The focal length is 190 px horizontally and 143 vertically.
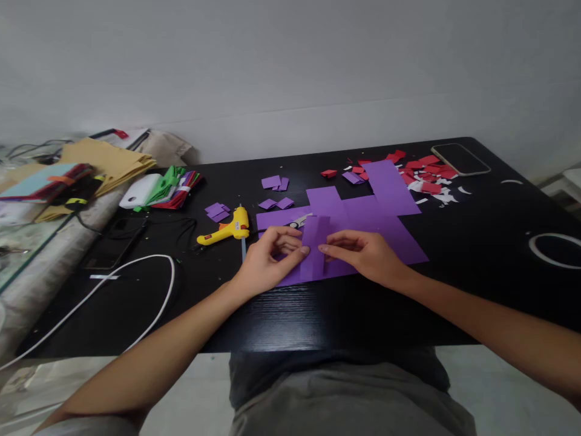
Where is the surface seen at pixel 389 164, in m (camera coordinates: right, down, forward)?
(0.249, -0.176, 0.471)

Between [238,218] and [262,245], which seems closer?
[262,245]

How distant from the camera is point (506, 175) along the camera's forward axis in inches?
16.44

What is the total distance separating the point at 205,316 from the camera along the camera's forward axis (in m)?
0.265

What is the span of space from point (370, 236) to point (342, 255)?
57mm

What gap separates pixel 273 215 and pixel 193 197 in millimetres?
261

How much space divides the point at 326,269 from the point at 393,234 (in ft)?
0.532

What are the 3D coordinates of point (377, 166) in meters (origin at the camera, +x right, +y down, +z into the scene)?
(0.220, -0.174, 0.479)

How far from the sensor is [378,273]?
0.253m

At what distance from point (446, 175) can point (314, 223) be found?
0.403 meters

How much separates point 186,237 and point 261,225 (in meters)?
0.181

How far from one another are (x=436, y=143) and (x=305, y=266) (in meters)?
0.564

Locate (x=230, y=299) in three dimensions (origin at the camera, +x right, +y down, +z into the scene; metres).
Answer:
(-0.082, 0.147, 0.268)

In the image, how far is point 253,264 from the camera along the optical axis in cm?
26.9

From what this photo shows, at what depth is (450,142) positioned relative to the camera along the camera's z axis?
500 millimetres

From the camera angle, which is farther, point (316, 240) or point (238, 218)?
point (238, 218)

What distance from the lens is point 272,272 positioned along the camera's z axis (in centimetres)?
26.4

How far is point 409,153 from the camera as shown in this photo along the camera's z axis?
50.9 cm

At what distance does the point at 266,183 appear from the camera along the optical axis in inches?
19.70

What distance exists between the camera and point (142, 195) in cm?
51.3
